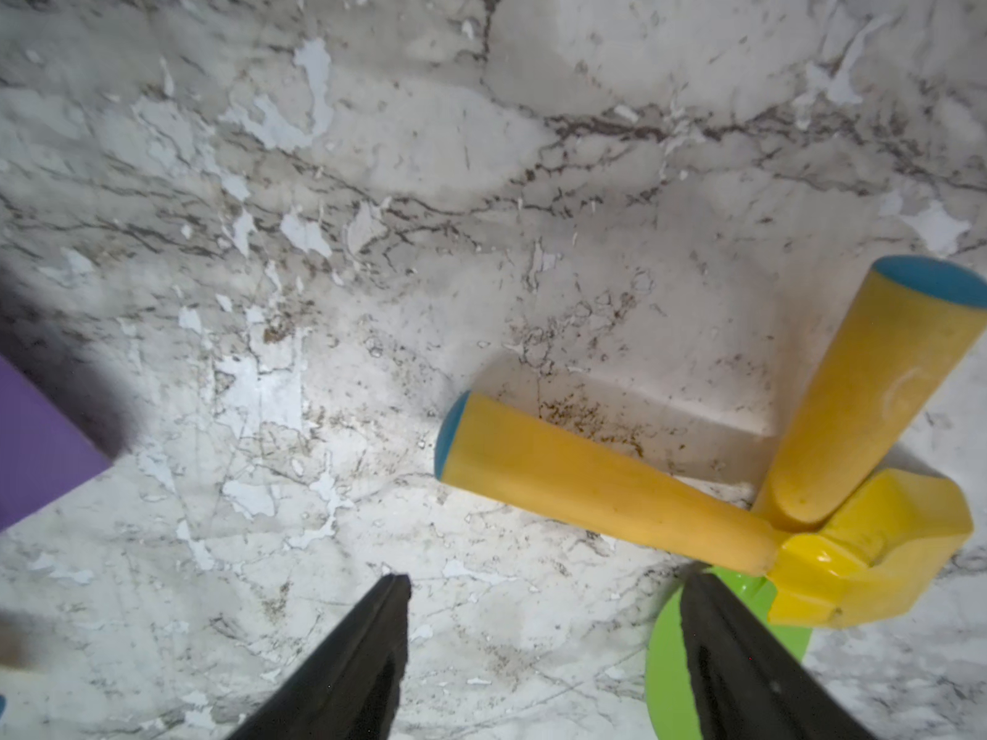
Tell me the sideways distance I'd have to cover to line up with the blue end cap near (449, 427).
Answer: Left by 2.4 centimeters
How far are the fingers' ends from the yellow handle near (511, 458)?
Answer: Approximately 3.2 centimeters
Estimate how much forward motion is left before the fingertips come level with the blue end cap near (449, 427).
Answer: Approximately 2.8 centimeters
